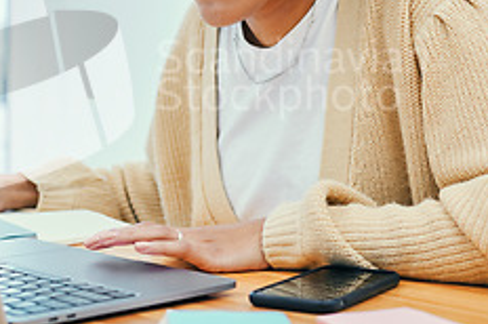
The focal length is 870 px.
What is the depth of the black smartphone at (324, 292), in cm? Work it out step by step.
Edges: (256, 307), (397, 274)
Physical size across the line of sight ≈ 12.8 cm
Size in the image = √((397 − 256)² + (307 − 274)²) = 145 px
Distance = focal length × physical size ÷ size in the image = 870 × 12.8 ÷ 145 = 76.8 cm
